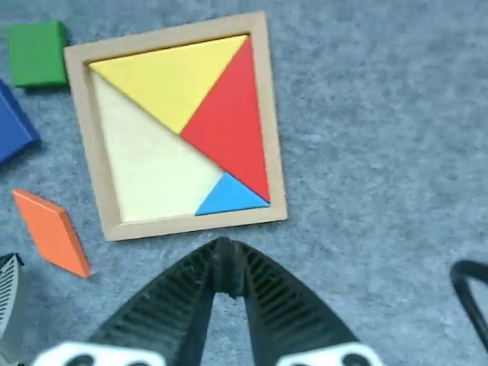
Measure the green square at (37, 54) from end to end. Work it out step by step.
Physical size: about 3.9 cm
Endpoints: (35, 23), (41, 88)
Size in the image = sqrt((41 - 35)^2 + (88 - 23)^2) = 65 px
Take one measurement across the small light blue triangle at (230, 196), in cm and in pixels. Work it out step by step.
Physical size: about 2.4 cm
Endpoints: (227, 173), (232, 211)
Size in the image = sqrt((232 - 227)^2 + (211 - 173)^2) = 38 px
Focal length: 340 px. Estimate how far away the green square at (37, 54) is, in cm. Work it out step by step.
Distance = focal length * physical size / size in the image = 340 * 3.9 / 65 = 20.4 cm
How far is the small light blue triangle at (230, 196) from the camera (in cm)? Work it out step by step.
Distance = focal length * physical size / size in the image = 340 * 2.4 / 38 = 21.5 cm
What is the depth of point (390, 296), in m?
0.22
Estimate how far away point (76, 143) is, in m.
0.23
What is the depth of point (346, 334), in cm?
8.2
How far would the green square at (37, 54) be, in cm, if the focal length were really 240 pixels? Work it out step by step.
Distance = focal length * physical size / size in the image = 240 * 3.9 / 65 = 14.4 cm
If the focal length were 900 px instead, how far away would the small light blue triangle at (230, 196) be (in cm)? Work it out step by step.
Distance = focal length * physical size / size in the image = 900 * 2.4 / 38 = 56.8 cm
